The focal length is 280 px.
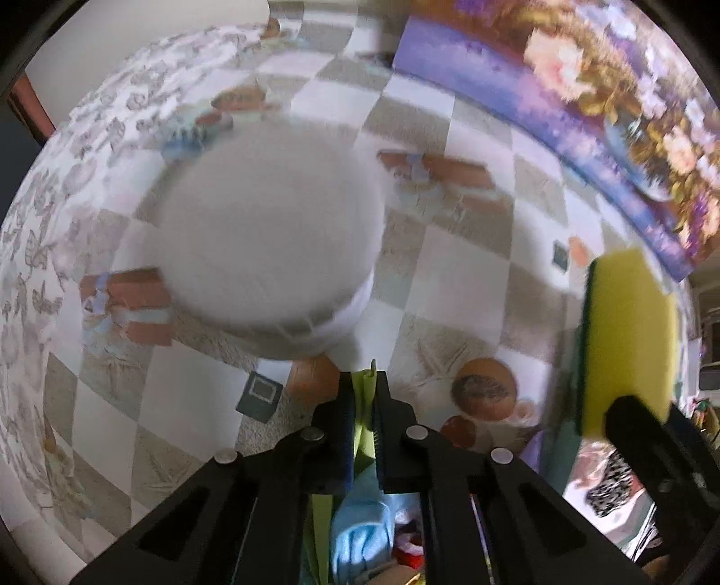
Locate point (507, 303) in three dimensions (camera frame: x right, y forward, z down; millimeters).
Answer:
(100, 166, -4)

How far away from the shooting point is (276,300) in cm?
4.6

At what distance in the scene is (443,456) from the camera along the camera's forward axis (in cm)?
6.7

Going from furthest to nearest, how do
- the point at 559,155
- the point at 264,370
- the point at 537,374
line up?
1. the point at 559,155
2. the point at 537,374
3. the point at 264,370

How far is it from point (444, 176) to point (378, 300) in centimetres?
10.9

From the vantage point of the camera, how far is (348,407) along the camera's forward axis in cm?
9.8

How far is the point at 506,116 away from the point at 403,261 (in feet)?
0.722

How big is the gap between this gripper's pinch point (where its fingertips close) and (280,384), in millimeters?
42

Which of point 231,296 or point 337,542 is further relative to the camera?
point 337,542

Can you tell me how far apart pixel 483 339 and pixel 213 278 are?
0.511ft

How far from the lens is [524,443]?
15.0cm

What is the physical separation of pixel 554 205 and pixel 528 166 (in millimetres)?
44

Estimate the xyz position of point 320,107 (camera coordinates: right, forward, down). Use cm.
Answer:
(-3.1, 17.9, -16.3)

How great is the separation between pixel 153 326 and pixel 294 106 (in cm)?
19.3

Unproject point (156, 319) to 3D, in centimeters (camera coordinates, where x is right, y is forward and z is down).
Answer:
(-12.0, 13.3, 0.6)

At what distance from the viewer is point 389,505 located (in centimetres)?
10.5

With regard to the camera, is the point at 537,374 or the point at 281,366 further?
the point at 537,374

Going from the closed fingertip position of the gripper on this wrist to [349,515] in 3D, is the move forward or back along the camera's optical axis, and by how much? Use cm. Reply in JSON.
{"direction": "back", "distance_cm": 3.0}

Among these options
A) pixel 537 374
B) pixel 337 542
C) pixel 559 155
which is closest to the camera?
pixel 337 542

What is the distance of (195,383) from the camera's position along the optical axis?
0.428ft

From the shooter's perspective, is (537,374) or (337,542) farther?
(537,374)

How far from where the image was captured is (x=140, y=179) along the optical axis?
5.77 inches

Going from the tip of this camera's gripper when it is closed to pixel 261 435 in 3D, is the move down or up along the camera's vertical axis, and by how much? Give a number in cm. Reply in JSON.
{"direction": "down", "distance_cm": 3.3}

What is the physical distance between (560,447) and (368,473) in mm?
145

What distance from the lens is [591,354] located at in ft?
0.235

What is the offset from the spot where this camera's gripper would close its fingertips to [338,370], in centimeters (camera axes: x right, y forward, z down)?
(-1.1, 1.3, -0.2)

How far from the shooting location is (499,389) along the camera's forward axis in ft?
0.507
